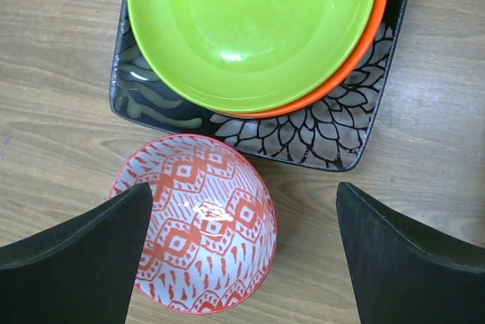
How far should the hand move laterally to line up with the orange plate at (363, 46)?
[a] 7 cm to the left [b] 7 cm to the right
[b]
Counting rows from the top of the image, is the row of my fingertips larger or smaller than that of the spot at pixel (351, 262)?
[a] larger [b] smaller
[b]
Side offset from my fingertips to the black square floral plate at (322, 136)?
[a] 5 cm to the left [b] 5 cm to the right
[b]
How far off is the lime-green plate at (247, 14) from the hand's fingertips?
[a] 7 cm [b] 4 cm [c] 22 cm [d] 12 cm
[d]
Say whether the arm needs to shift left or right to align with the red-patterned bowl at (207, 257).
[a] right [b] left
[b]
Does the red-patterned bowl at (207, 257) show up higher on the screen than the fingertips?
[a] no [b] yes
[a]
